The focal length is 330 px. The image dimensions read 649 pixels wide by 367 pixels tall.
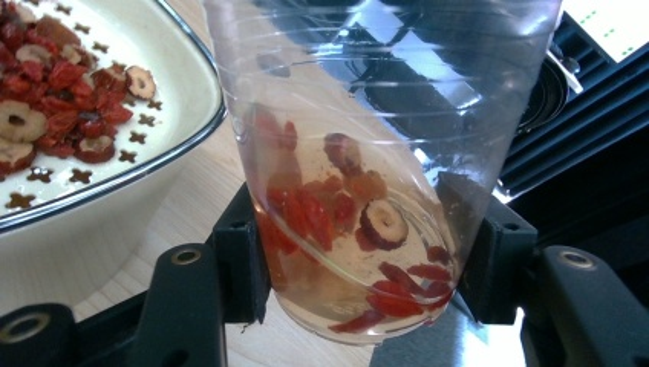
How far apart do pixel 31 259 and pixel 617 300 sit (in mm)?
149

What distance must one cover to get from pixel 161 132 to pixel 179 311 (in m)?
0.12

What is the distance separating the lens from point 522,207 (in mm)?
1217

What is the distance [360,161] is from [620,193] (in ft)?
4.28

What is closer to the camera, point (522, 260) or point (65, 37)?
point (522, 260)

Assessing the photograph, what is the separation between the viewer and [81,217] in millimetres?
99

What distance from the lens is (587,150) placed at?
1.82 m

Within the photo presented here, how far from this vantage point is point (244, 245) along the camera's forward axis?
0.07 m

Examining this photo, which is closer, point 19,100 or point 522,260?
point 522,260

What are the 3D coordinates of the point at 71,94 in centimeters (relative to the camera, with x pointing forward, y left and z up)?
(12.1, 9.3, 3.3)

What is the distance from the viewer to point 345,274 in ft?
0.24

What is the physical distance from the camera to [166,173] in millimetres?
123

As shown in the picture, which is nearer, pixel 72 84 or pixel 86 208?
pixel 86 208

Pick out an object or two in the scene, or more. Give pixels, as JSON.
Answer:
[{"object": "clear plastic cup", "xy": [360, 176]}, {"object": "cream bowl", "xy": [115, 207]}]

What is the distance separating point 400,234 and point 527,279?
1.18 inches

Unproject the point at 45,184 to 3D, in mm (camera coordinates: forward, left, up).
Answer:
(112, 95, 0)

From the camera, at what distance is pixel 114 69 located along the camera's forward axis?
5.96 inches

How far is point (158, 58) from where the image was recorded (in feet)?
0.52
